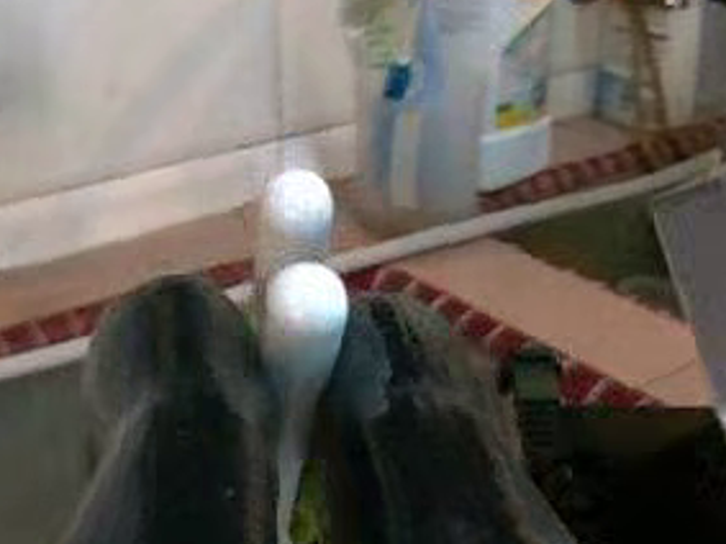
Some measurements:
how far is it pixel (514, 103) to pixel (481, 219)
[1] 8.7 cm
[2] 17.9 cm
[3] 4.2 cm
1
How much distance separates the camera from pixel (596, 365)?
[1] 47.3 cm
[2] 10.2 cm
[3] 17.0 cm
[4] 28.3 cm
1
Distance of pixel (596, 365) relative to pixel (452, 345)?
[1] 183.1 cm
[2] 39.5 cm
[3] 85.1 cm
2
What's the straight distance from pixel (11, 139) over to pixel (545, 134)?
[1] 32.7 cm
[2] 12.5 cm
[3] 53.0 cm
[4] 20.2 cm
1
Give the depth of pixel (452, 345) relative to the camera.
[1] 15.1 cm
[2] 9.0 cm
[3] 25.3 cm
2
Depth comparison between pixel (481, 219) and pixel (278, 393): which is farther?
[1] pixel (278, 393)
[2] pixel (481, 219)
2
